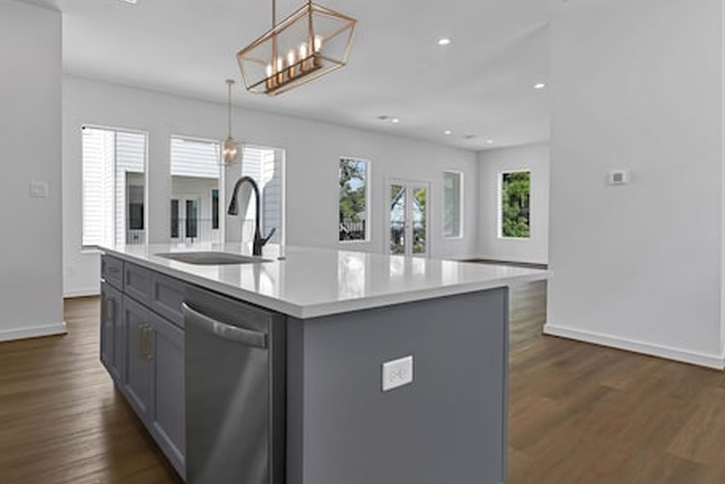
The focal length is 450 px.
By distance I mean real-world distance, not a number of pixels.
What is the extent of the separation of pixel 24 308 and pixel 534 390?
4.00 metres

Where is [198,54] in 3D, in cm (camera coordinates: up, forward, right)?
(204, 477, -180)

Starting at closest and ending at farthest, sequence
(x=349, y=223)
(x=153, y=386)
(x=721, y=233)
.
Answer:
(x=153, y=386)
(x=721, y=233)
(x=349, y=223)

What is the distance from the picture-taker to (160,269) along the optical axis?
174cm

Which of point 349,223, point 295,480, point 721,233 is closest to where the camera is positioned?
point 295,480

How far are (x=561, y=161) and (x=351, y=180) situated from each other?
17.7 ft

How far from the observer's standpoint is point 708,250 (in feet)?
11.2

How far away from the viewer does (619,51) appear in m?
3.78

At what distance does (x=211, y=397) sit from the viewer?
1387mm

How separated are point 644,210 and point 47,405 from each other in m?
4.29

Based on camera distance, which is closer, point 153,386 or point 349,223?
point 153,386

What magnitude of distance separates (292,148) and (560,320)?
5.24 m

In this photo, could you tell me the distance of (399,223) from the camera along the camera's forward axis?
992 centimetres

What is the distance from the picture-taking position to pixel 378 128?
29.3 feet

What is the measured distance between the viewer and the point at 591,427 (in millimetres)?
2408

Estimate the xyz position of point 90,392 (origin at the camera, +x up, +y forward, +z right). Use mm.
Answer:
(-901, 2595, -1636)

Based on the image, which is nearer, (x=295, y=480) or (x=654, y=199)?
(x=295, y=480)

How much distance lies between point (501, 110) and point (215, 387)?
7.26m

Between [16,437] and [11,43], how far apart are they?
3.24m

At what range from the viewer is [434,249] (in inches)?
424

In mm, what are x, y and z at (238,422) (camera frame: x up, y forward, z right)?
(-510, 1260, -355)

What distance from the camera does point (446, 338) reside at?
1.42 meters

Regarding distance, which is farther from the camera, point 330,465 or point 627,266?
point 627,266
